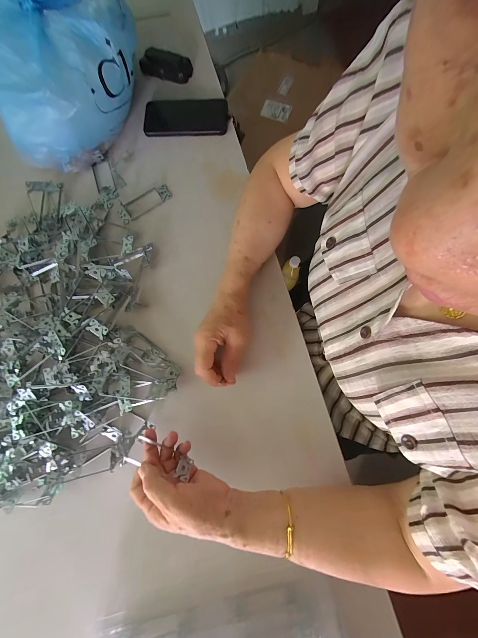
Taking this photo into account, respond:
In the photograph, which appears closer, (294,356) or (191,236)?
(294,356)

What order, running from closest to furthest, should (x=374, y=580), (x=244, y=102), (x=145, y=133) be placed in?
(x=374, y=580)
(x=145, y=133)
(x=244, y=102)

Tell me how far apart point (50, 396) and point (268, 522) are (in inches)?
15.23

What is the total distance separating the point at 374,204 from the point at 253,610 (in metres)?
0.503

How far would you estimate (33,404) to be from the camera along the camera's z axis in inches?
15.59

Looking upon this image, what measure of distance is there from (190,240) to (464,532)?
495 millimetres

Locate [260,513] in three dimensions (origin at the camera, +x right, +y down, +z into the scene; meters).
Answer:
(0.026, 0.233, 0.300)

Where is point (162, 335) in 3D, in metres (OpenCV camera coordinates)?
(-0.136, 0.030, 0.441)

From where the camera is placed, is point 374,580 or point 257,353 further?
point 257,353

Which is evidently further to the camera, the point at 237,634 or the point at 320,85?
the point at 320,85

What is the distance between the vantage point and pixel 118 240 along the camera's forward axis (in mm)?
445

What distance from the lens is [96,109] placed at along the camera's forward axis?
41.8cm

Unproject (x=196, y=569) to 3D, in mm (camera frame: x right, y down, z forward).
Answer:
(-63, 368, 367)

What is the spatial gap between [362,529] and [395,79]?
444 mm

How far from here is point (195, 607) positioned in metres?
0.339

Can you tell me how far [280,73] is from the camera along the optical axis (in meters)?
0.914

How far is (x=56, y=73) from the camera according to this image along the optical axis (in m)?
0.371

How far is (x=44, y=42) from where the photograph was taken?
378 mm

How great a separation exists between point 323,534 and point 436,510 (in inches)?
4.69

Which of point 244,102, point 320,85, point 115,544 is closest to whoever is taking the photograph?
point 115,544

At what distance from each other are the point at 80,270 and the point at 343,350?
17.27 inches

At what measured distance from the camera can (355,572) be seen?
26.8cm

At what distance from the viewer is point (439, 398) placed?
0.203 metres
